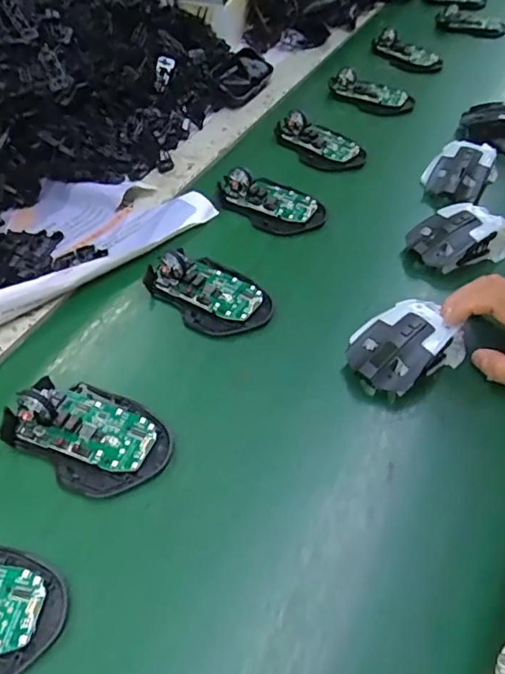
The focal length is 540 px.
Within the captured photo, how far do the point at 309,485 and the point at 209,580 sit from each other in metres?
0.088

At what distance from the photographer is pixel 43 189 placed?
56.8 centimetres

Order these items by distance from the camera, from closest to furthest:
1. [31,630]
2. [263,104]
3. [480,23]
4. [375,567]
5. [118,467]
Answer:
[31,630] < [375,567] < [118,467] < [263,104] < [480,23]

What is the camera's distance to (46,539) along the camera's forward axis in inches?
12.77

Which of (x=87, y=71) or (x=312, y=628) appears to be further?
(x=87, y=71)

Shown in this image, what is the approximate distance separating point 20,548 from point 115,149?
43.2 cm

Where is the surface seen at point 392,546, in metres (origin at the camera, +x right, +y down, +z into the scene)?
(0.086, 0.128, 0.323)

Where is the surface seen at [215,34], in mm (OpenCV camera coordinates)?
(-52, -431, 795)

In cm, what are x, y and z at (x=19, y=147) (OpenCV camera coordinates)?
(-24.2, -19.6, 57.9)

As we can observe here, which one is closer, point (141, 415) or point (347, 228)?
point (141, 415)

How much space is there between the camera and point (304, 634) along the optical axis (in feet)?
0.972

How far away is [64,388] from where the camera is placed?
39.9cm

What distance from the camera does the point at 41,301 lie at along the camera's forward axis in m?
0.452

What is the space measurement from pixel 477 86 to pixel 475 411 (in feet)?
2.540

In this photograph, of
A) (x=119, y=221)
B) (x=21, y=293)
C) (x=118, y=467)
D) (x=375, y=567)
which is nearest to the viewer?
(x=375, y=567)

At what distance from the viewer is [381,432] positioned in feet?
1.264

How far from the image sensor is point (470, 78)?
0.930m

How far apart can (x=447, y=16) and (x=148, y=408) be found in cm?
100.3

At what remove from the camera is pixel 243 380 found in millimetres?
416

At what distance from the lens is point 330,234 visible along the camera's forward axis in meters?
0.546

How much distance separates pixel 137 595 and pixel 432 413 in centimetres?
24.1

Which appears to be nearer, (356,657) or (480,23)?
(356,657)

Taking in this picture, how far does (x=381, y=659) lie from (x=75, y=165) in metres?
0.508
